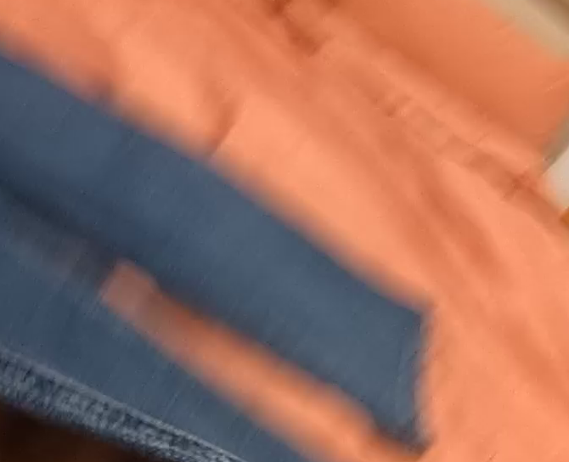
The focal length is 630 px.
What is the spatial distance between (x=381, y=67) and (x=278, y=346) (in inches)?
35.50

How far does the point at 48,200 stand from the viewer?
36.9 centimetres

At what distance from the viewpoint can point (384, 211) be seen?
2.065 ft

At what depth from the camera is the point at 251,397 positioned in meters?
0.334

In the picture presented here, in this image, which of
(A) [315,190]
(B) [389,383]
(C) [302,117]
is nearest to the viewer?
(B) [389,383]

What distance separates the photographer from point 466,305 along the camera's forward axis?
576mm

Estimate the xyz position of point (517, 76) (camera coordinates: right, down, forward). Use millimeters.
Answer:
(521, -368, 1341)

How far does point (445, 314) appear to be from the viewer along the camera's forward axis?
0.540 m

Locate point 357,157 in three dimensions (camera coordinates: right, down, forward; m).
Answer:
(0.081, -0.084, 0.706)

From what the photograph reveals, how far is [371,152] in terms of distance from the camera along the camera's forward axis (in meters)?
0.746

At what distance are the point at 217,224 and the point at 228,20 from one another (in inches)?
21.18

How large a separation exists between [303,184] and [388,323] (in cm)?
16.3

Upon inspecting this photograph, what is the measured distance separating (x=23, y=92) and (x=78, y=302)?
23.2 cm

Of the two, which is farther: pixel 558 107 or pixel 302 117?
pixel 558 107

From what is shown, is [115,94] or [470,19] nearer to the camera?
[115,94]

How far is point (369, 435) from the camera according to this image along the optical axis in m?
0.370

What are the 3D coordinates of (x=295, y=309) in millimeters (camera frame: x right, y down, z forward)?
(8, 53, 421)

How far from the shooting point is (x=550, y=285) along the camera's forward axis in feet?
2.564

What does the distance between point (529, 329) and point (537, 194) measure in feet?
1.976

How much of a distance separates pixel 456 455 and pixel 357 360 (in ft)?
0.313

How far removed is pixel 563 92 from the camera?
141.0 centimetres

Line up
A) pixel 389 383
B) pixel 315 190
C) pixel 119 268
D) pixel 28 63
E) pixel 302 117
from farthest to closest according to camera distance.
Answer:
pixel 302 117
pixel 315 190
pixel 28 63
pixel 389 383
pixel 119 268

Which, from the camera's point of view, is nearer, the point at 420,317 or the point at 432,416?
the point at 432,416
